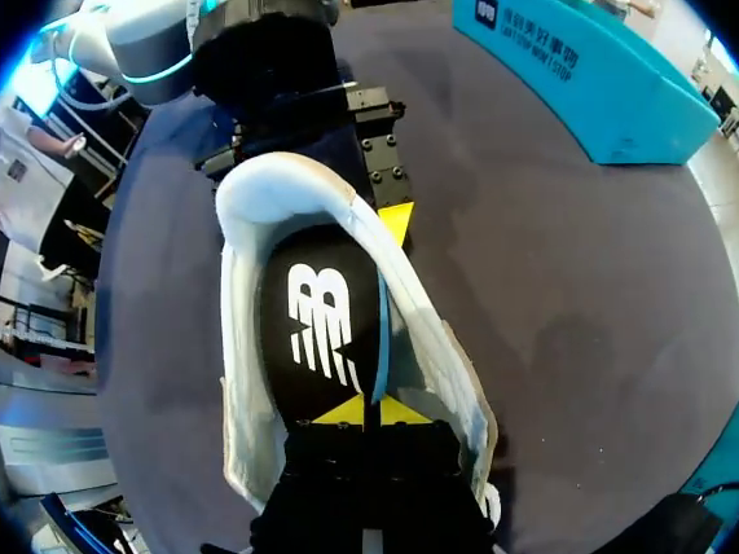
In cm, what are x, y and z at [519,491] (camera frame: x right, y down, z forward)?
(10.7, 15.0, 12.6)

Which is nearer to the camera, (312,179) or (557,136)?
(312,179)

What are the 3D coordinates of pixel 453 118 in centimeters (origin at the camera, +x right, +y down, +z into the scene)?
(8.2, -15.8, 22.8)

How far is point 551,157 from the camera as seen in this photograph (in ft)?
0.662

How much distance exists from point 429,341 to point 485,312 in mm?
90

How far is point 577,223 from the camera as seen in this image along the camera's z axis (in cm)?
17.9

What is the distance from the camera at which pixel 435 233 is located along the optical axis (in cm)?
19.2

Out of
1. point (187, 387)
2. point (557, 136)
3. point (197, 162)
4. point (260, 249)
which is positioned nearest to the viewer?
point (260, 249)

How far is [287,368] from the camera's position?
0.385 ft

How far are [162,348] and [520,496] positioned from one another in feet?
1.073

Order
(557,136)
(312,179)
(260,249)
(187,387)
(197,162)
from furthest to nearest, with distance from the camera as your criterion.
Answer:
(557,136) > (187,387) > (197,162) > (260,249) > (312,179)

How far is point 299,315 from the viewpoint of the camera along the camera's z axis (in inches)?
4.82

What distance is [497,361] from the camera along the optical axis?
159mm

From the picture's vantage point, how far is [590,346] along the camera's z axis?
149 millimetres

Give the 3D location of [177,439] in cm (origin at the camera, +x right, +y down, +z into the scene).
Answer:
(-17.6, 14.3, 16.8)

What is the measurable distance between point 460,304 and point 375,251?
9.5cm

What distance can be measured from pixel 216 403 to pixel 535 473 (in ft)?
0.813

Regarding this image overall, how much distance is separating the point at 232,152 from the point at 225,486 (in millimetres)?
250

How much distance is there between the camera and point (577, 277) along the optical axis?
16.6 centimetres

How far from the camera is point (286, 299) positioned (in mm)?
124

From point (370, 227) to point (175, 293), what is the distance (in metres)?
0.216

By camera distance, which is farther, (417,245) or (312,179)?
(417,245)
